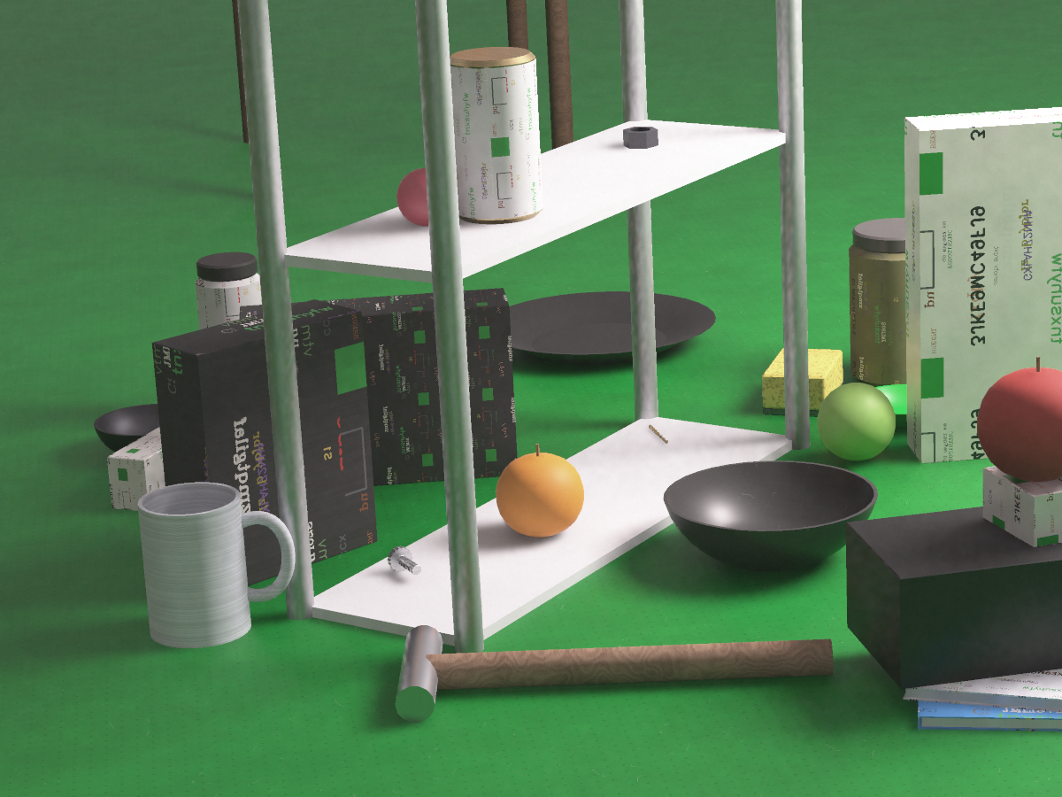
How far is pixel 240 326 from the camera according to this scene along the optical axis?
2.085 metres

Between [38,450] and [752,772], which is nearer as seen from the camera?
[752,772]

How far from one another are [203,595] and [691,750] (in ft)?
1.334

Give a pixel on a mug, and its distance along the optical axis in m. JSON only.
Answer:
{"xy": [203, 563], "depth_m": 1.951}

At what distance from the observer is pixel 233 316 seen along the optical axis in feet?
8.081

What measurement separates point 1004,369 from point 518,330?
60.8 centimetres

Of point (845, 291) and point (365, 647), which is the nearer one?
point (365, 647)

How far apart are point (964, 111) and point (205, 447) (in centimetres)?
194.2

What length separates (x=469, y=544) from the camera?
1908mm

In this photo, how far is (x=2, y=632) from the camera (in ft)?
6.618

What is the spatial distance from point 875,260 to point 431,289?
0.634 meters

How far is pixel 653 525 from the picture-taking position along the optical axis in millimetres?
2149

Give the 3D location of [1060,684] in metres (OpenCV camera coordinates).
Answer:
(0.350, 0.189, 1.784)

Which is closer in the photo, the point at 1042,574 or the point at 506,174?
the point at 1042,574

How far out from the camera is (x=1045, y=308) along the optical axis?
7.404ft

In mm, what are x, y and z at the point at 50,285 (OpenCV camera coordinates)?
(-540, -127, 3032)

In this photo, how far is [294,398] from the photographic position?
196.6 centimetres

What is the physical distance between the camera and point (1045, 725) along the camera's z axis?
1.759 meters
